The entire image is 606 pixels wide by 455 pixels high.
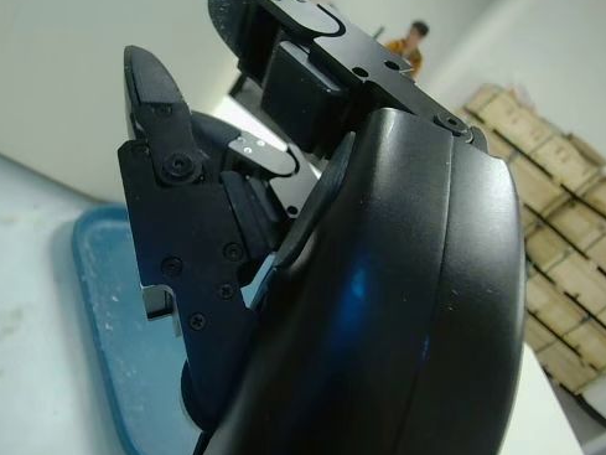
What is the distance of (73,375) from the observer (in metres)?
0.173

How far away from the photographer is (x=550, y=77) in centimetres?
307.9

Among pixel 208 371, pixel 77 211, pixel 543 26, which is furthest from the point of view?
pixel 543 26

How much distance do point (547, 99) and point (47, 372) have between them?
374.0 cm

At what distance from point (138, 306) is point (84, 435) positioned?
7.0 centimetres

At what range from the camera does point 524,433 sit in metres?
0.450

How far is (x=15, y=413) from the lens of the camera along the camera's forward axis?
0.149 meters

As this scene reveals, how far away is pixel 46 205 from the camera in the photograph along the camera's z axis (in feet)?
0.710

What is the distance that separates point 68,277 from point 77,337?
36 millimetres

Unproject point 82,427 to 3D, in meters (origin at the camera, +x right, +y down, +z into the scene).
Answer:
(-0.099, 0.090, 0.164)

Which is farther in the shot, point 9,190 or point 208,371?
point 9,190

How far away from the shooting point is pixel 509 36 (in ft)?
10.517

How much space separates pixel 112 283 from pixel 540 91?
3704 millimetres

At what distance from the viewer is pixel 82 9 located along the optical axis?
0.183 metres

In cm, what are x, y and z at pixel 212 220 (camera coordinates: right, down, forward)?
(-1.9, -0.2, 7.9)

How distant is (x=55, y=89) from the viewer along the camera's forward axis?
20.3 cm

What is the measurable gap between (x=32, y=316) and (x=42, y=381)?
3.3cm

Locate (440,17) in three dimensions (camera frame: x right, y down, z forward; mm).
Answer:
(1219, -1861, 3317)

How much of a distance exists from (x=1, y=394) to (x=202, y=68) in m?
0.193

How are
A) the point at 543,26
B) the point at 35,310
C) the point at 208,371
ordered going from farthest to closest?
1. the point at 543,26
2. the point at 35,310
3. the point at 208,371

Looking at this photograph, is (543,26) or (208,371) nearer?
(208,371)

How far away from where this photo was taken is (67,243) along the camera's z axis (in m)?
0.211

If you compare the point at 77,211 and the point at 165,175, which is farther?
the point at 77,211
